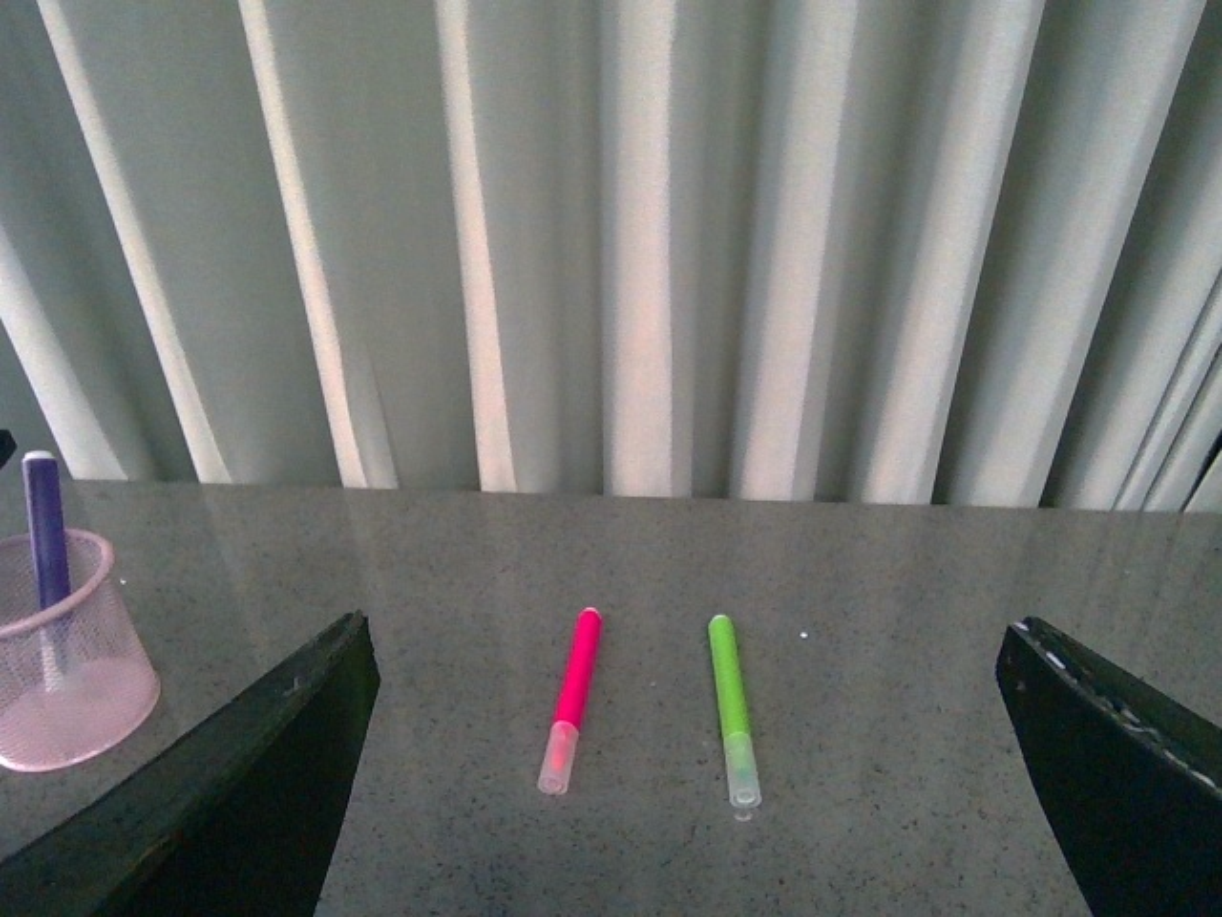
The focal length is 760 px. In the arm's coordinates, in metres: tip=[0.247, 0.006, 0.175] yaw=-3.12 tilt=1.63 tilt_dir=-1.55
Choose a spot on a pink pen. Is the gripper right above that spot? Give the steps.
Pink pen: at (569, 705)
Where the gripper would land: below the picture
Error right in the picture ~ -0.039 m
Error up in the picture ~ 0.243 m
Picture right, in the arm's axes = (cos(yaw), sin(yaw)) = (cos(-3.12), sin(-3.12)) = (-1.000, -0.022)
Picture up, in the arm's axes = (-sin(yaw), cos(yaw)) = (0.022, -1.000)
Move = error right * picture right + error up * picture up = -0.039 * (-1.000, -0.022) + 0.243 * (0.022, -1.000) = (0.044, -0.242) m
New position = tip + move = (0.247, 0.006) + (0.044, -0.242) = (0.291, -0.236) m
Length of the move = sqrt(0.044**2 + (-0.242)**2) = 0.246 m
Lined up (within 0.02 m)? 0.246 >= 0.02, so no
